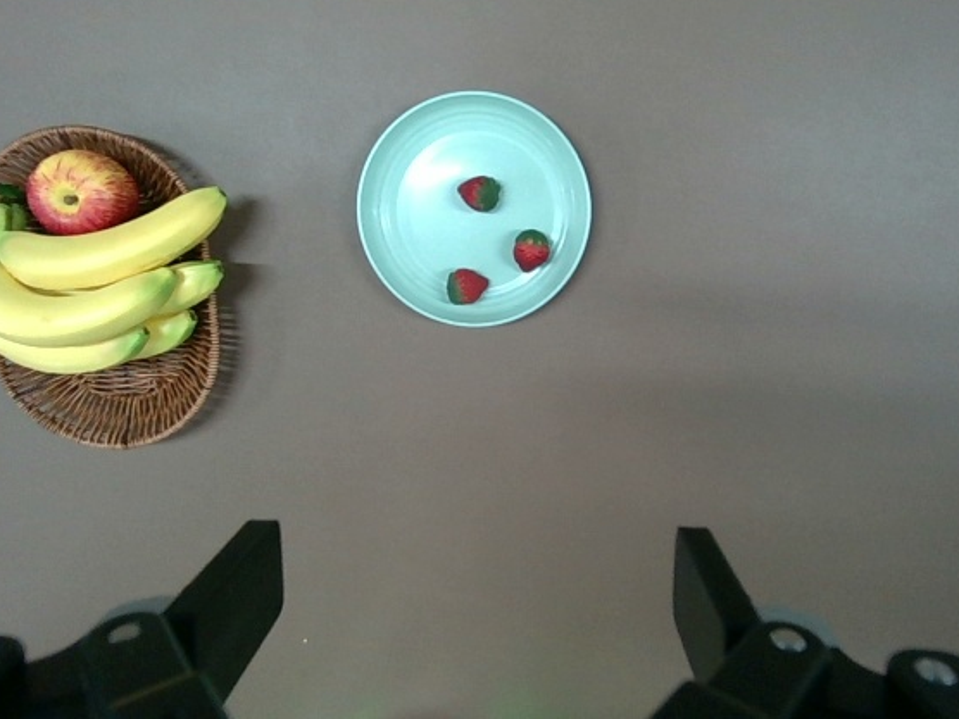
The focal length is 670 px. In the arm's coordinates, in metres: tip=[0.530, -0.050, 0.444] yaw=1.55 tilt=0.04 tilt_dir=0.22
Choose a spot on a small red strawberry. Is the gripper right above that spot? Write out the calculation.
Small red strawberry: pixel (533, 245)
Where the gripper would land: (505, 322)
Error right in the image ≈ 0.026 m
Error up in the image ≈ 0.067 m
Image right, in the arm's axes = (cos(yaw), sin(yaw)) = (cos(1.55), sin(1.55)) = (0.021, 1.000)
Image up, in the arm's axes = (-sin(yaw), cos(yaw)) = (-1.000, 0.021)
Move = error right · image right + error up · image up = 0.026 · (0.021, 1.000) + 0.067 · (-1.000, 0.021) = (-0.066, 0.027) m
Target = tip + move = (0.530, -0.050) + (-0.066, 0.027) = (0.464, -0.023) m
Distance to move = √((-0.066)² + 0.027²) = 0.071 m
Lined up (within 0.02 m)? 0.071 ≥ 0.02, so no
